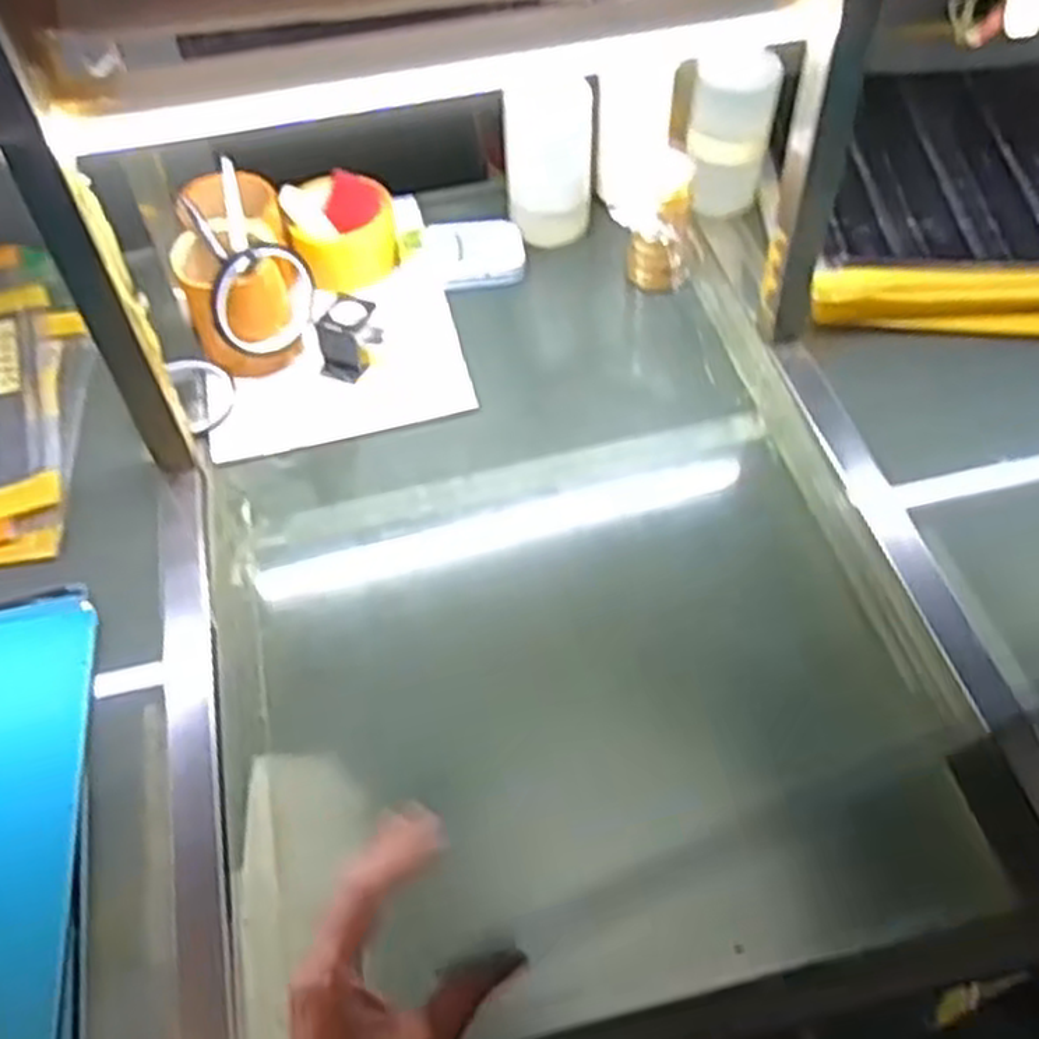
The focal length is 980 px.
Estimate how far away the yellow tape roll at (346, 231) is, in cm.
89.6
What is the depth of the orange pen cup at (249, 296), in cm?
80.4
